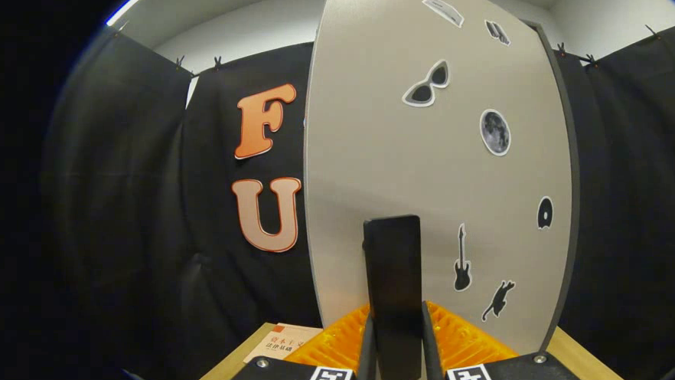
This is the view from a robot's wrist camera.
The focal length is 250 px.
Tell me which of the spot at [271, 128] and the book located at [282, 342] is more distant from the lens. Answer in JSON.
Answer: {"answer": "spot at [271, 128]"}
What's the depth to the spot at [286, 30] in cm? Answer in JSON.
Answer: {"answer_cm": 101.3}
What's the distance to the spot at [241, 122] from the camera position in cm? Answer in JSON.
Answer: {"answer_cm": 96.4}
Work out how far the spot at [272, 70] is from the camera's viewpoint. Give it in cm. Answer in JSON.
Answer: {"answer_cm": 95.4}
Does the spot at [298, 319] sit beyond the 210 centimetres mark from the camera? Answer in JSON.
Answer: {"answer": false}
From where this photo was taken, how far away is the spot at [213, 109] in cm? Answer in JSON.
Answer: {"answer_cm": 101.0}
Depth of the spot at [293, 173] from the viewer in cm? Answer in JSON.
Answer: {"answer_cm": 87.8}
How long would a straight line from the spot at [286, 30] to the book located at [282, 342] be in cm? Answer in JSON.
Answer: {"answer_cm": 146.4}
